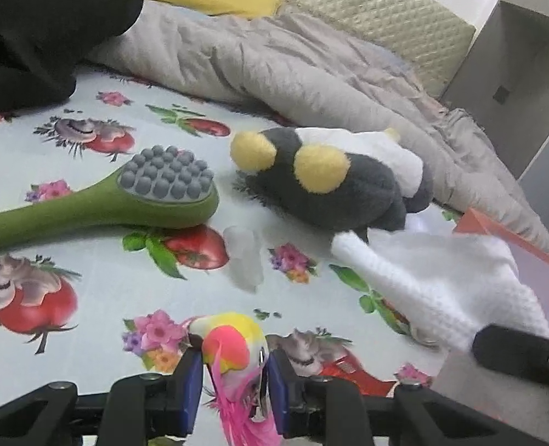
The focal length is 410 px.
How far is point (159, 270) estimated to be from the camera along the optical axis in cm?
34.2

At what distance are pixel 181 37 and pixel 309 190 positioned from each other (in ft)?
1.510

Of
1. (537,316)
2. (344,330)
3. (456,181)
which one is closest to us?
(537,316)

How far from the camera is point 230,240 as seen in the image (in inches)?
15.42

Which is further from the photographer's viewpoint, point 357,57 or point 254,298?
point 357,57

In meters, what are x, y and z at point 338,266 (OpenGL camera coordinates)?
(0.074, -0.049, -0.470)

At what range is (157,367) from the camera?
26.4 centimetres

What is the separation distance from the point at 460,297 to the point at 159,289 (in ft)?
0.772

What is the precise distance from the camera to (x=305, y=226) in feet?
1.653

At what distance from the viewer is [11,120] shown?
41.4cm

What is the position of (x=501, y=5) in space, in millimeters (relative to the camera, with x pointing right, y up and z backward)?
(1235, 1188, -1727)

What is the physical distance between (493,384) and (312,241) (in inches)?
13.29

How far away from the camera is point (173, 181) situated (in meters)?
0.376

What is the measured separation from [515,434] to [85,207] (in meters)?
0.338

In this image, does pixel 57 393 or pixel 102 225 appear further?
pixel 102 225

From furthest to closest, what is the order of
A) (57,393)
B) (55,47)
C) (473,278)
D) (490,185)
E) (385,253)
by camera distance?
(490,185)
(55,47)
(385,253)
(473,278)
(57,393)

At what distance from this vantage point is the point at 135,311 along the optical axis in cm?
29.5

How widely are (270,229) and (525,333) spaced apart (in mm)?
340

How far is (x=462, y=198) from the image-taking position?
0.803 m

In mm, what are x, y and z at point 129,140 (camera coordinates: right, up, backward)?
(-177, 105, -480)

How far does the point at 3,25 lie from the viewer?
0.389m

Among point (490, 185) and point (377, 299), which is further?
point (490, 185)

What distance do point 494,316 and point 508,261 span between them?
28 mm
